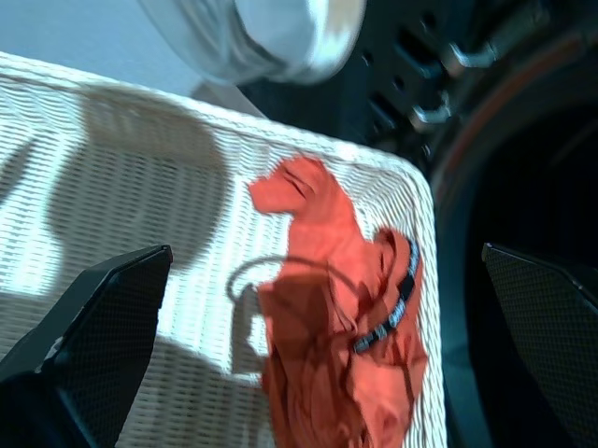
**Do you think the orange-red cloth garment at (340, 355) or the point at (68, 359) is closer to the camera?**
the point at (68, 359)

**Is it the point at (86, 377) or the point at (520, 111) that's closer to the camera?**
the point at (86, 377)

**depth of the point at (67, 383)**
6 centimetres

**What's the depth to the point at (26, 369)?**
6 centimetres

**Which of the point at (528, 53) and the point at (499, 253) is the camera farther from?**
the point at (528, 53)

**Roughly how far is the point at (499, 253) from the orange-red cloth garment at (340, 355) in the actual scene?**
23 centimetres

